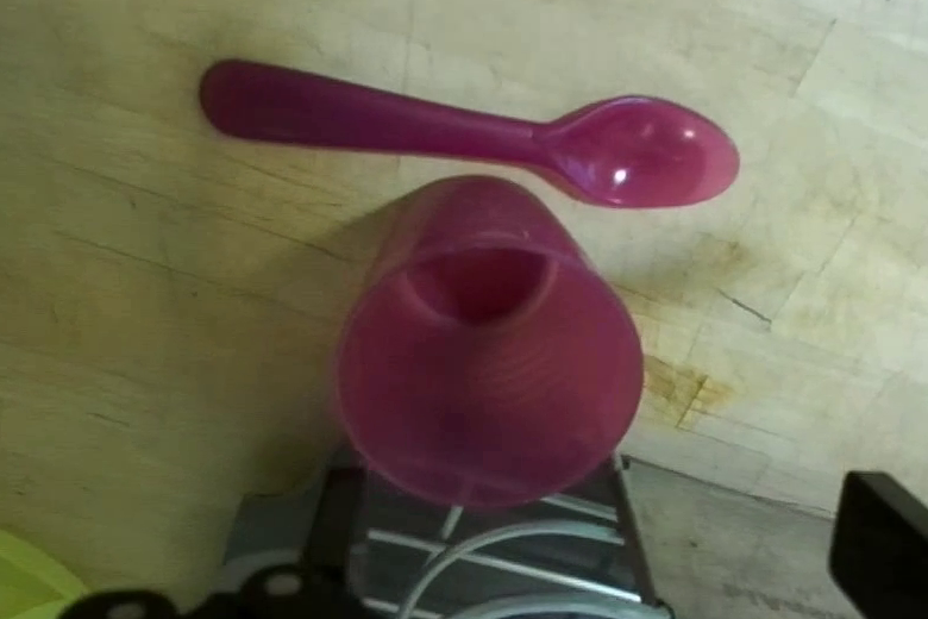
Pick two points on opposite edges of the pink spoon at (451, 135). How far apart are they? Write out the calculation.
True size ≈ 16.2 cm
Edge pixels: (203, 113), (738, 162)
Apparent size = √((738 − 203)² + (162 − 113)²) = 537 px
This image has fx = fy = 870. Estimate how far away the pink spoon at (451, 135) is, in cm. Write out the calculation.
Distance = focal length × true size / apparent size = 870 × 16.2 / 537 = 26.2 cm
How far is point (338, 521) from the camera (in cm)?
13.3
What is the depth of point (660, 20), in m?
0.247
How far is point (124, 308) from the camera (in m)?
0.295
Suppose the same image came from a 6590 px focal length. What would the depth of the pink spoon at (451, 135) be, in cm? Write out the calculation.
Distance = focal length × true size / apparent size = 6590 × 16.2 / 537 = 198.8 cm
